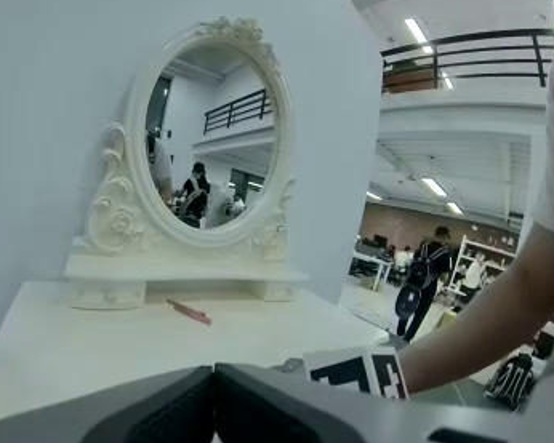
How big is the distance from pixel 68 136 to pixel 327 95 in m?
0.94

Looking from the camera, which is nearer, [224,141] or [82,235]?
[82,235]

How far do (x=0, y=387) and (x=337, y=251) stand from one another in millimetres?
1233

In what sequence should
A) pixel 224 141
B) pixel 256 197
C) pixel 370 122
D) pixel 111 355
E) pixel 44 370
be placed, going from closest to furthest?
pixel 44 370 < pixel 111 355 < pixel 224 141 < pixel 256 197 < pixel 370 122

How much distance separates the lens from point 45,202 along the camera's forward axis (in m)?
0.42

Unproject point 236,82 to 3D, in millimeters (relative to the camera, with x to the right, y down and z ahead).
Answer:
(-111, -448, 727)

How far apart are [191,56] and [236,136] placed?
0.901 ft

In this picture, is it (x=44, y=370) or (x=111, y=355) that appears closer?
(x=44, y=370)

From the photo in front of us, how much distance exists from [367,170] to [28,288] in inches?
56.98

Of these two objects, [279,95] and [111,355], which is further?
[279,95]

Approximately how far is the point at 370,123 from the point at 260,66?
2.406 ft

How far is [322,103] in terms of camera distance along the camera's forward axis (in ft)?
3.17

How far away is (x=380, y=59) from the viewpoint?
1.28 m

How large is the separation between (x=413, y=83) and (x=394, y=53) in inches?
23.36

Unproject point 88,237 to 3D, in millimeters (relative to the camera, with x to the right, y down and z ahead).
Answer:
(-445, 30, 467)

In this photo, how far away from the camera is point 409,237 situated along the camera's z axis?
5.09 meters

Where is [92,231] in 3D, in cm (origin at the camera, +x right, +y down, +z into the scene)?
(-43.6, 1.5, 47.0)

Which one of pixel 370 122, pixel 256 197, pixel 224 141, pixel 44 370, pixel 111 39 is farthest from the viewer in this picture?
pixel 370 122

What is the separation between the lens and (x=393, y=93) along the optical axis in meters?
3.08

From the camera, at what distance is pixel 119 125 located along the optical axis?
487 mm

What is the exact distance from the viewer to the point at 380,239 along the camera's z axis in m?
5.31

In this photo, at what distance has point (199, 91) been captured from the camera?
0.65 meters

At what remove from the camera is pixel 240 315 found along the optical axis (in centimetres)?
60.4
